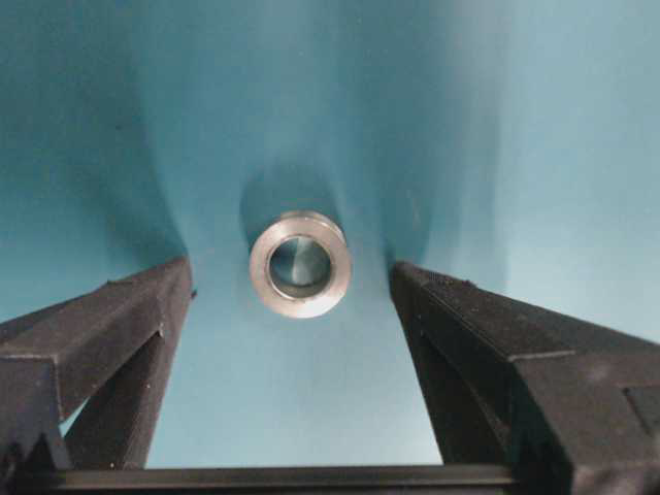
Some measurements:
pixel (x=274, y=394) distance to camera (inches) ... 5.5
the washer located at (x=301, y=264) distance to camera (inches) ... 5.2
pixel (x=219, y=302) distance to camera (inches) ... 5.3
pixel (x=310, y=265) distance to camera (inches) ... 5.2
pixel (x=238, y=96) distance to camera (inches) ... 5.0
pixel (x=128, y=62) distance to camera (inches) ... 5.0
